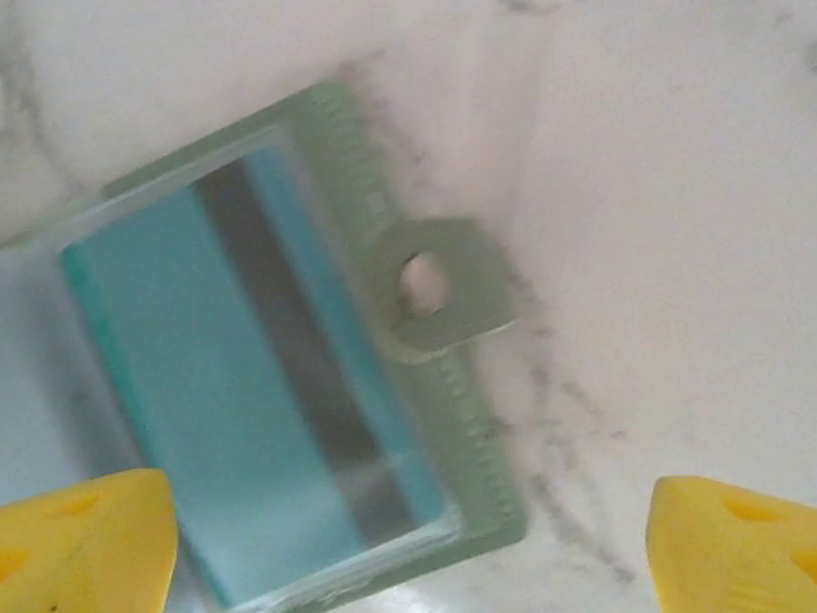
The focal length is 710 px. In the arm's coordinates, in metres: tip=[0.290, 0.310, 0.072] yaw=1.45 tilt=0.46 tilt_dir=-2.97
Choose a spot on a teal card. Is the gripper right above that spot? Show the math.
Teal card: at (255, 392)
Going straight down, the gripper lands at: (448, 414)
Error right in the picture ≈ -0.041 m
Error up in the picture ≈ 0.003 m
Picture right, in the arm's axes = (cos(yaw), sin(yaw)) = (cos(1.45), sin(1.45)) = (0.121, 0.993)
Picture up, in the arm's axes = (-sin(yaw), cos(yaw)) = (-0.993, 0.121)
Move = error right × picture right + error up × picture up = -0.041 × (0.121, 0.993) + 0.003 × (-0.993, 0.121) = (-0.008, -0.040) m
Goal = tip + move = (0.290, 0.310) + (-0.008, -0.040) = (0.282, 0.270) m
Length of the move = √((-0.008)² + (-0.040)²) = 0.041 m
Lined up (within 0.02 m)? 0.041 ≥ 0.02, so no
